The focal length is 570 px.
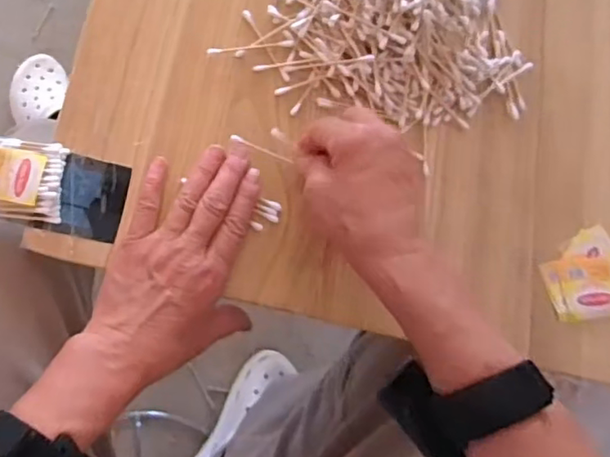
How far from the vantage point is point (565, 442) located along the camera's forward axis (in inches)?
13.26

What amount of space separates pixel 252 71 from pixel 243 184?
0.318ft

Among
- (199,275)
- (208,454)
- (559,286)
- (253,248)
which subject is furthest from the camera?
(208,454)

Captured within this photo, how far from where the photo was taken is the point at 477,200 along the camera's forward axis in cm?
50.7

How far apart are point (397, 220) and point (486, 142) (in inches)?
7.31

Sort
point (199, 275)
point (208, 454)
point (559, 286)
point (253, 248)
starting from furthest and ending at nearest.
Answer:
point (208, 454) > point (559, 286) > point (253, 248) > point (199, 275)

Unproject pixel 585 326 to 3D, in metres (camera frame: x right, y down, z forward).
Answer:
(0.200, 0.066, 0.513)

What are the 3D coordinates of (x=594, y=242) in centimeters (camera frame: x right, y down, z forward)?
(21.7, 0.3, 52.4)

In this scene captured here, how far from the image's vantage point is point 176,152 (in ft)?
1.442

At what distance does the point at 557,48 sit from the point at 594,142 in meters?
0.084

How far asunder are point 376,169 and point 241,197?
111 mm

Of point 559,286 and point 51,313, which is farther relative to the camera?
point 559,286

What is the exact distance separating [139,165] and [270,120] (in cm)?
11.2

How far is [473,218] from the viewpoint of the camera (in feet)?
1.653

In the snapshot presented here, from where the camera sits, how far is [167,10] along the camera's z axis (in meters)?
0.448

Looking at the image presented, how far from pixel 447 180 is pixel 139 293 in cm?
26.2

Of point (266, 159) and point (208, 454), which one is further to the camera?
point (208, 454)

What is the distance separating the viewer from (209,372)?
934 millimetres

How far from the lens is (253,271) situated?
452 millimetres

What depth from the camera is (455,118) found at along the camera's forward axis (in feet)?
1.638

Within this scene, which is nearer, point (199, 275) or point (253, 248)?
point (199, 275)

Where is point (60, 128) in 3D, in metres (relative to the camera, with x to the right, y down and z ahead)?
(-0.187, -0.075, 0.409)

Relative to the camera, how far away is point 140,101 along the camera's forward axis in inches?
17.09
